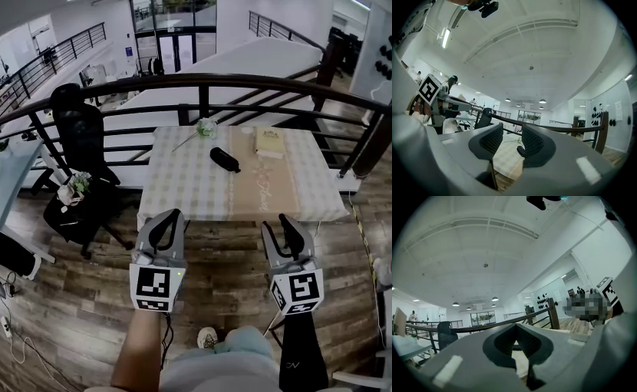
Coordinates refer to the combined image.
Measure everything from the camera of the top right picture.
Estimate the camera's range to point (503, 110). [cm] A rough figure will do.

About 648 cm.

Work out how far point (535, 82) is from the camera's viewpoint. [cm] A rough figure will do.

About 368 cm.

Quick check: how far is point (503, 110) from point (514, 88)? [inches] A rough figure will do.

About 120 in.

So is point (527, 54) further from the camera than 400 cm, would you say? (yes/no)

No.

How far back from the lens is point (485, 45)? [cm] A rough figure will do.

About 186 cm.

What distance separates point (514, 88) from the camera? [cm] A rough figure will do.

About 490 cm.

